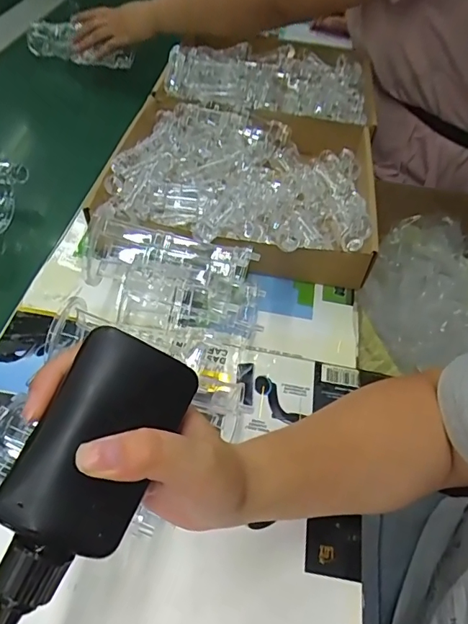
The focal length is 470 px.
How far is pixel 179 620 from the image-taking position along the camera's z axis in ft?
0.980

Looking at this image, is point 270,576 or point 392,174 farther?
point 392,174

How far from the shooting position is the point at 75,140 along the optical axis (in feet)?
3.540

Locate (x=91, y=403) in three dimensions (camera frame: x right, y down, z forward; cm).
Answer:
(-6.0, 3.8, 20.0)

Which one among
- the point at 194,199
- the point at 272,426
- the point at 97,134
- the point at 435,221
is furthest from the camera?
the point at 97,134

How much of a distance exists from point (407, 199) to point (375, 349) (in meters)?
0.299

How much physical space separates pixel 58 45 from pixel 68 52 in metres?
0.021

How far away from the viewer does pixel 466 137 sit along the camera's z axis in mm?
789

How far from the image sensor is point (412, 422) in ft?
1.150

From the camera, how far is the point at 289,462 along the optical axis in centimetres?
28.3

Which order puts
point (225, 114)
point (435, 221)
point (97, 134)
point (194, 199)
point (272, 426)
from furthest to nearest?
point (97, 134) → point (435, 221) → point (225, 114) → point (194, 199) → point (272, 426)

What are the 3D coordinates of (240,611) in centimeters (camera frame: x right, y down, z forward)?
(0.4, 19.4, 30.7)

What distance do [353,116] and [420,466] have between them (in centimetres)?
53.7

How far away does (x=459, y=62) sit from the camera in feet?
2.273

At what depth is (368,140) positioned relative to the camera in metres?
0.642

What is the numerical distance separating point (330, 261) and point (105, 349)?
333 mm

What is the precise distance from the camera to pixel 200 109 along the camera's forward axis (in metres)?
0.629

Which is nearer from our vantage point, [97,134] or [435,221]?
[435,221]

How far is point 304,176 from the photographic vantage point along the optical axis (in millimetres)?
599

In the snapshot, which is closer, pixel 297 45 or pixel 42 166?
pixel 297 45

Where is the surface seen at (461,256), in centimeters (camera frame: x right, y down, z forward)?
(41.0, -9.9, 85.1)

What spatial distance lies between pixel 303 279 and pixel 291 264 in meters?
0.030

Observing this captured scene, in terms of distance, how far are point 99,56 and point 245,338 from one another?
61.4 cm
